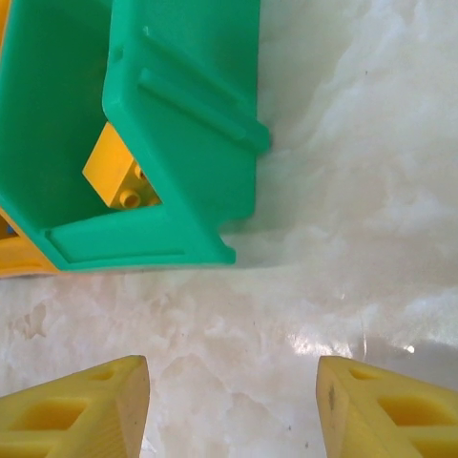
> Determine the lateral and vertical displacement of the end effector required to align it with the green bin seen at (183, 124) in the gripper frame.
1.6 cm to the left; 5.1 cm up.
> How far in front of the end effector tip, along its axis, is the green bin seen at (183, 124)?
About 6.0 cm.
